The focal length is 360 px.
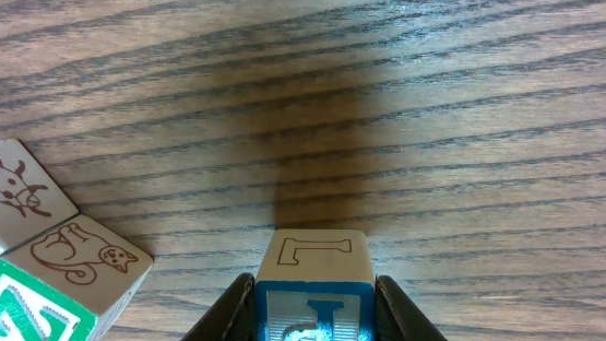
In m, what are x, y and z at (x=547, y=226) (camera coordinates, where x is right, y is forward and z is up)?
(0.076, 0.107, -0.018)

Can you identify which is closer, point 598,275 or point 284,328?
point 284,328

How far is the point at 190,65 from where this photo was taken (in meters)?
0.105

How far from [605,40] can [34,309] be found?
169mm

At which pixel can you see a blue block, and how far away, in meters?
(312,297), 0.084 meters

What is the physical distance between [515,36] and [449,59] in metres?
0.019

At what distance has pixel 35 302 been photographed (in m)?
0.094

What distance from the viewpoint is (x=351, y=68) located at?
0.101 m

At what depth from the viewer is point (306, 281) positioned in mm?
84

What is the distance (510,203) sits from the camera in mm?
107

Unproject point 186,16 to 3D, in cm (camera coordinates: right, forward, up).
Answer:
(-3.3, 10.1, 4.4)

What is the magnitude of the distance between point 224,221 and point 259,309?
3.8 centimetres

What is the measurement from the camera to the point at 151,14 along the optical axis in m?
0.102

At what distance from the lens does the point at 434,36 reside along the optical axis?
0.097m

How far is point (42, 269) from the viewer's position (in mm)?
95

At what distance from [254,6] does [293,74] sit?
22 mm
